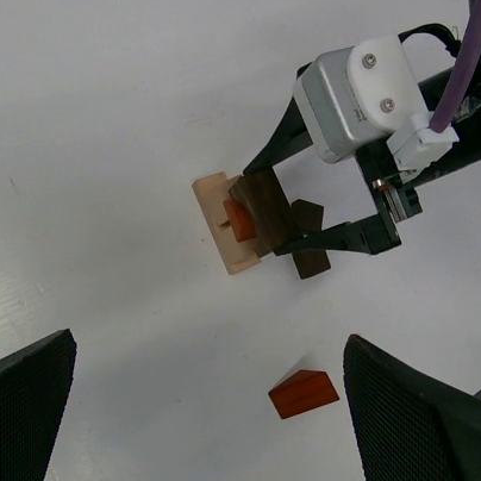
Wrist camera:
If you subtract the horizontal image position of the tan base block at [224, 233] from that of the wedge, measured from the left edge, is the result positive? yes
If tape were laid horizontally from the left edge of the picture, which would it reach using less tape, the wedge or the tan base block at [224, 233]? the tan base block
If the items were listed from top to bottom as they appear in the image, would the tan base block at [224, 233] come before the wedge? yes
